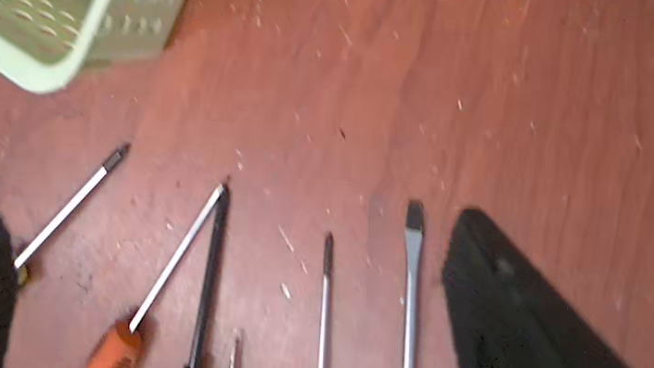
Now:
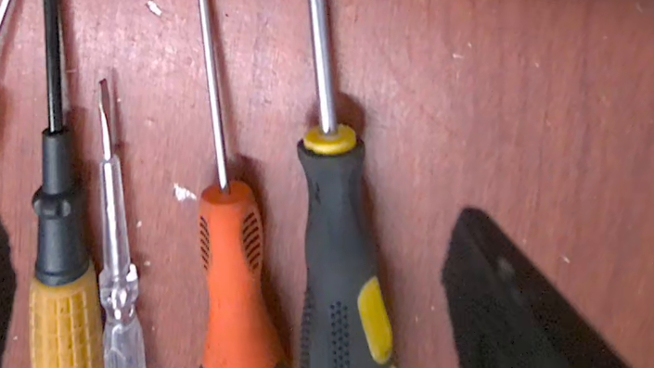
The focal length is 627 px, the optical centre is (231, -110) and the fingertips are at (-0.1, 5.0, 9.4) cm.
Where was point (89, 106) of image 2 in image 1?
[219, 356]
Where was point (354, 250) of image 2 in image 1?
out of view
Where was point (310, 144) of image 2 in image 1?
out of view
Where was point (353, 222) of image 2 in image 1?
out of view
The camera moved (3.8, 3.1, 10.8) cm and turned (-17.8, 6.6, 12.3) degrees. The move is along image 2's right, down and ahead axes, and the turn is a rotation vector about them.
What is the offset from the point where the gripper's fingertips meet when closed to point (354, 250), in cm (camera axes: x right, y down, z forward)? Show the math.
Same point in image 1: out of view, so can't triangulate
Estimated depth ≈ 16.8 cm
Right of the camera ≈ 3.3 cm
Down from the camera ≈ 9.1 cm
Offset = (right, down, depth) - fingertips = (3.3, 9.1, 16.8) - (-0.1, 5.0, 9.4) = (3.4, 4.1, 7.4) cm
Would closing now pinch that exact spot? no
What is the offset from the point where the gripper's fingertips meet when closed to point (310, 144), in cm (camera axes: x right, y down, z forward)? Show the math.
Same point in image 1: out of view, so can't triangulate
Estimated depth ≈ 17.1 cm
Right of the camera ≈ 2.2 cm
Down from the camera ≈ 6.5 cm
Offset = (right, down, depth) - fingertips = (2.2, 6.5, 17.1) - (-0.1, 5.0, 9.4) = (2.3, 1.5, 7.7) cm
Would closing now pinch that exact spot? no
